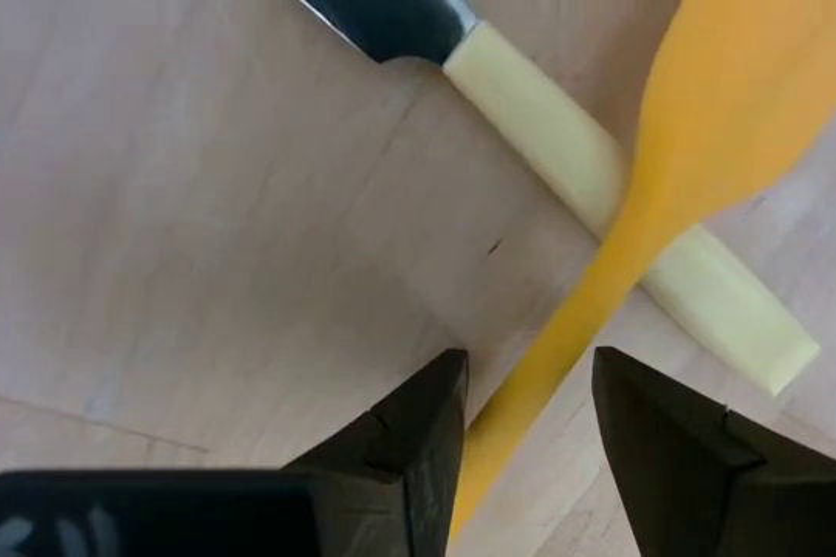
[request] In the image from the wrist camera, what shift lines the gripper up on the pale cream-handled metal knife @ (601,177)? Reply in plain English.
[reply] Just 11 millimetres to the right and 42 millimetres up.
[request] vertical distance from gripper axis to the yellow-orange plastic spatula @ (660,201) (end-effector frame)? Reply in plain English.
[reply] Nudge it 38 millimetres up.
[request] Sideways adjustment for the yellow-orange plastic spatula @ (660,201)? Reply in plain English.
[reply] 22 millimetres to the right, more or less.
